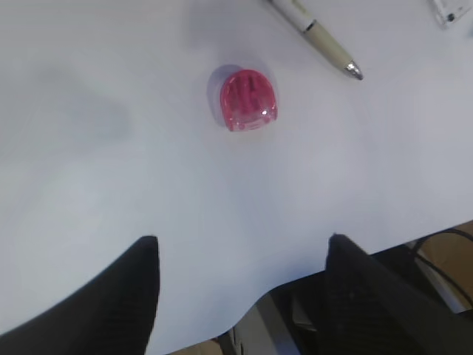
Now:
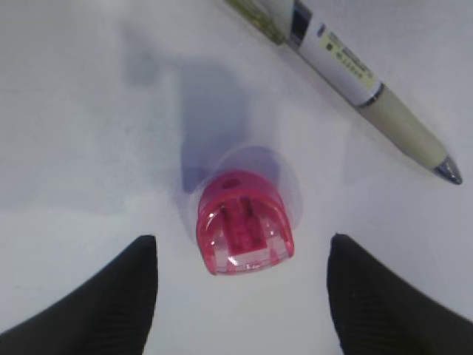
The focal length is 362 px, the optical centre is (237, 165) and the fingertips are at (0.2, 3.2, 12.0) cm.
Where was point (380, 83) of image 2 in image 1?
[313, 18]
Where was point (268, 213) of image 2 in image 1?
[262, 86]
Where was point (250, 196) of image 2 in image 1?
[253, 75]
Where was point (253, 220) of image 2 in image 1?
[254, 92]
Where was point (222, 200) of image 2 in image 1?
[237, 77]
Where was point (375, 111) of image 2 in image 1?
[311, 33]
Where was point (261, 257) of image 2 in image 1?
[259, 117]
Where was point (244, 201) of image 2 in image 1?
[250, 78]
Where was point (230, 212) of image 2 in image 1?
[241, 85]
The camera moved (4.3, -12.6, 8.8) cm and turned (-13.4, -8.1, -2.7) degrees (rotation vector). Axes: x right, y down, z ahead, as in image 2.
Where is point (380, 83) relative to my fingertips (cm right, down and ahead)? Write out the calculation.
Same point in image 1: (313, 18)
Lens distortion: small
Corrected for the turn = (313, 18) rotated by (13.4, 8.1, 2.7) degrees = (394, -98)
Disparity in y = -98 − 83 = -181 px
Pixels from centre = -98 − 165 = -263 px
Depth = (focal length × move down − pixels from centre × move ahead) / disparity = (362 × (-12.6) − (-263) × 8.8) / (-181) = (-4561.2 − (-2314.4)) / (-181) = -2246.8 / (-181) = 12.4 cm
Right of the camera = (x − centre x) × depth / focal length = (380 − 237) × 12.4 / 362 = 4.9 cm
Down from the camera = (y − centre y) × depth / focal length = (83 − 165) × 12.4 / 362 = -2.8 cm
From the fingertips = (right, down, depth) − fingertips = (4.9, -2.8, 12.4) − (0.2, 3.2, 12.0) = (4.7, -6.0, 0.4) cm
Would the fingertips close on that exact spot? no
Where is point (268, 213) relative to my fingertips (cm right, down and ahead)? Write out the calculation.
Same point in image 1: (262, 86)
Lens distortion: small
Corrected for the turn = (262, 86) rotated by (13.4, 8.1, 2.7) degrees = (325, -10)
Disparity in y = -10 − 213 = -223 px
Pixels from centre = -10 − 165 = -175 px
Depth = (focal length × move down − pixels from centre × move ahead) / disparity = (362 × (-12.6) − (-175) × 8.8) / (-223) = (-4561.2 − (-1540)) / (-223) = -3021.2 / (-223) = 13.5 cm
Right of the camera = (x − centre x) × depth / focal length = (268 − 237) × 13.5 / 362 = 1.2 cm
Down from the camera = (y − centre y) × depth / focal length = (213 − 165) × 13.5 / 362 = 1.8 cm
From the fingertips = (right, down, depth) − fingertips = (1.2, 1.8, 13.5) − (0.2, 3.2, 12.0) = (1.0, -1.4, 1.5) cm
Would the fingertips close on that exact spot? no
